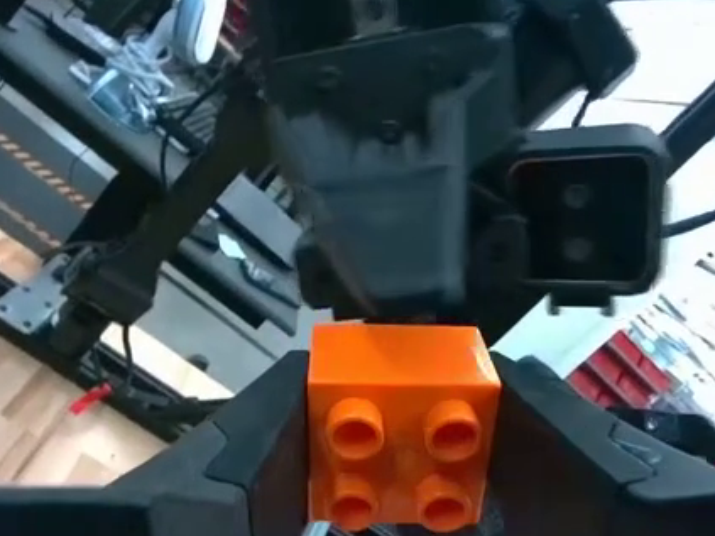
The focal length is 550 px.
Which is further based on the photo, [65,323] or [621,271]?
[65,323]

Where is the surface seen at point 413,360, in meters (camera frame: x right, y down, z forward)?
(0.009, 0.016, 0.092)

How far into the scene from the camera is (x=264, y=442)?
0.224 feet

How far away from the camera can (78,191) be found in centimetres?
278.8

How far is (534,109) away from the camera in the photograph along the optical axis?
21.8 centimetres

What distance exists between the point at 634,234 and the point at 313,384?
129 mm

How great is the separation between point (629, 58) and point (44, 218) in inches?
103.38

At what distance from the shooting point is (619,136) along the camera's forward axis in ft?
0.56

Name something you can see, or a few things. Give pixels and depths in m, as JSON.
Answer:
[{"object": "orange block", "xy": [401, 425], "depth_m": 0.087}]

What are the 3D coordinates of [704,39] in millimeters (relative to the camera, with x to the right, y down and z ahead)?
(2170, -1429, 3470)

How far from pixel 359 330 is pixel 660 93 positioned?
14.355ft

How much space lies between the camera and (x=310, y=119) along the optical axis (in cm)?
12.7

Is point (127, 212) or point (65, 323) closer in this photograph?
point (65, 323)

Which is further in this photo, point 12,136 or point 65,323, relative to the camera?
point 12,136

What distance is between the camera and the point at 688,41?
11.563 ft

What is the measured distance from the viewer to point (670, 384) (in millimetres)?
4701

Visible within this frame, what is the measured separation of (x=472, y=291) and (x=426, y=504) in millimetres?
99

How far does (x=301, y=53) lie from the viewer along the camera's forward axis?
14.0cm
